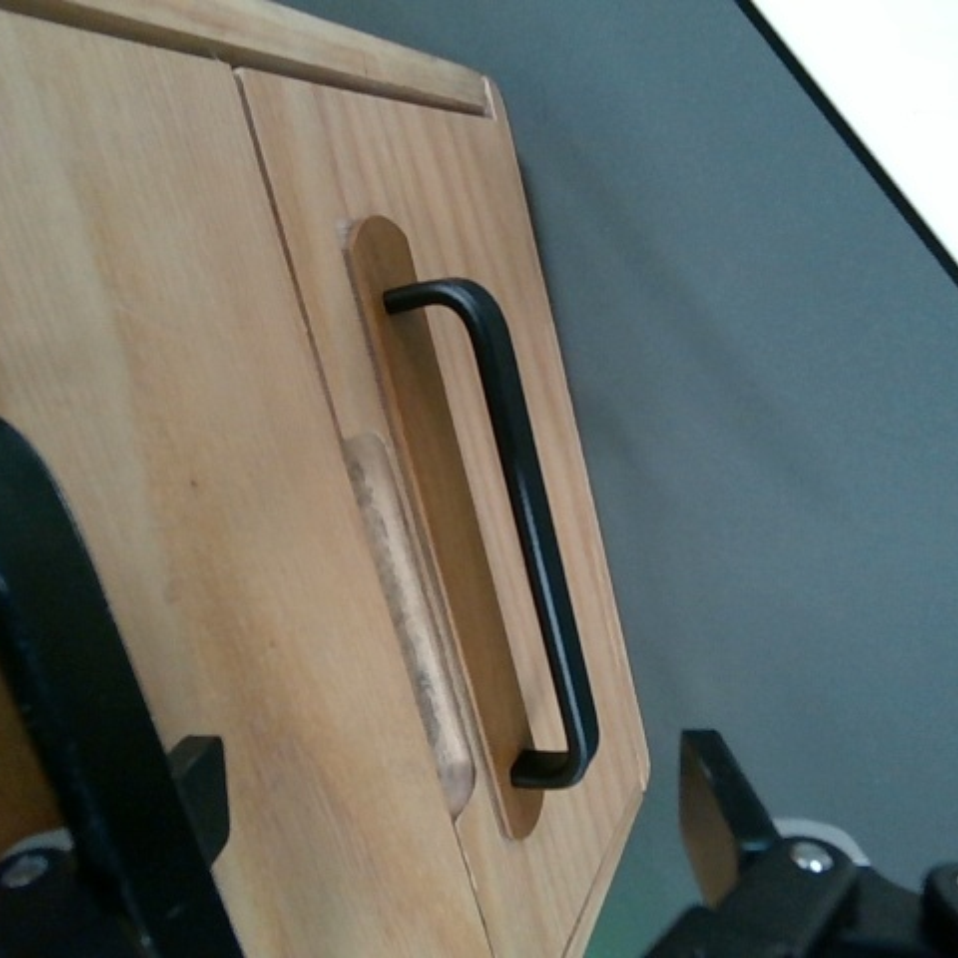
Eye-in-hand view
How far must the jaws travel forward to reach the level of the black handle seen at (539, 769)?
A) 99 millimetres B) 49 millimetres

A

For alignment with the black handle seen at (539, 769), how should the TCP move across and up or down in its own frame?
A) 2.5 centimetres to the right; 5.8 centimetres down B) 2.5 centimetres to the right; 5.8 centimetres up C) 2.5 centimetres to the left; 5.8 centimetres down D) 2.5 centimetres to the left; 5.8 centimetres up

A

